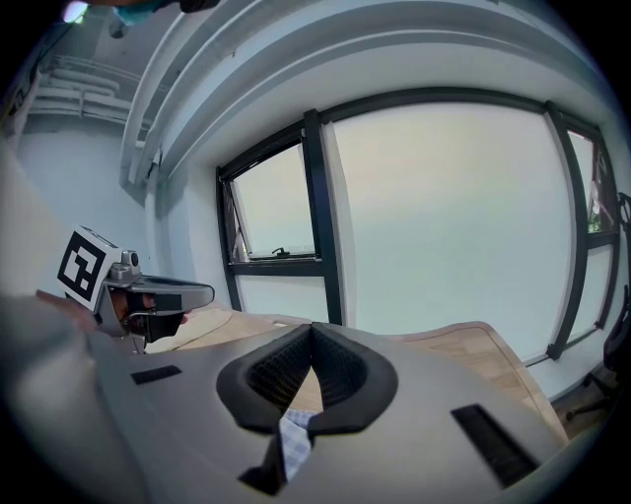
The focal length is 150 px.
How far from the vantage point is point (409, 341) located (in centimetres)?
32.9

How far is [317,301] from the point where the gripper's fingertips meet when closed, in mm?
817

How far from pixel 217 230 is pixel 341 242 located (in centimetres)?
101.5

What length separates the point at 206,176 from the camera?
1.028m

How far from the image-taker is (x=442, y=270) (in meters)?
0.594

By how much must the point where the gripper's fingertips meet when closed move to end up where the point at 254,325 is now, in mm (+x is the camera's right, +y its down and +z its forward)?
(-221, 251, 424)

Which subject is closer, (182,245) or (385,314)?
(385,314)

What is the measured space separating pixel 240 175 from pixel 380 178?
1.033 m

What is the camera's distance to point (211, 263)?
1.054 metres

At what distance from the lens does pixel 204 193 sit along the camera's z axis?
1022 mm

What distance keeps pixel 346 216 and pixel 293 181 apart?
17.84 inches

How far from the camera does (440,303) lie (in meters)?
0.603

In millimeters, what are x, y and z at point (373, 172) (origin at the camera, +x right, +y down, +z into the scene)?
(314, -396, 696)

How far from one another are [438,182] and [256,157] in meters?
1.103

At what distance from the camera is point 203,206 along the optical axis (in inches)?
40.03

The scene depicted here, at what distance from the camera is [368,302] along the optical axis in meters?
0.776

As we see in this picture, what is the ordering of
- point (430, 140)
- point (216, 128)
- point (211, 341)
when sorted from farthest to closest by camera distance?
point (216, 128), point (430, 140), point (211, 341)

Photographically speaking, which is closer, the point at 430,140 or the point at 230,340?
the point at 230,340

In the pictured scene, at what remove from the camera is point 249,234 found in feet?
4.155

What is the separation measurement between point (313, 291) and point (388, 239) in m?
0.522

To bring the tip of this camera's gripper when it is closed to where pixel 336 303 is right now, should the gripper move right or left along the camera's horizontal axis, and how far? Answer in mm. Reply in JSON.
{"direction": "right", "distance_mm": 131}

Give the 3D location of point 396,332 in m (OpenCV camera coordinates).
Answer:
(0.475, 0.472, 0.712)

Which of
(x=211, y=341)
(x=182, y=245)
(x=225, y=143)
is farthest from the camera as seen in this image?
(x=182, y=245)

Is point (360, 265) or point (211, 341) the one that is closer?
point (211, 341)

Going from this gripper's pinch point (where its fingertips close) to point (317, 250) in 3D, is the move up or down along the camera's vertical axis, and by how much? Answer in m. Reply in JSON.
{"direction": "up", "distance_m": 0.044}

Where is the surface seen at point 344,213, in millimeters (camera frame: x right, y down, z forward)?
(172, -192, 782)

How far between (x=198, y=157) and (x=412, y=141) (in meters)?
1.425
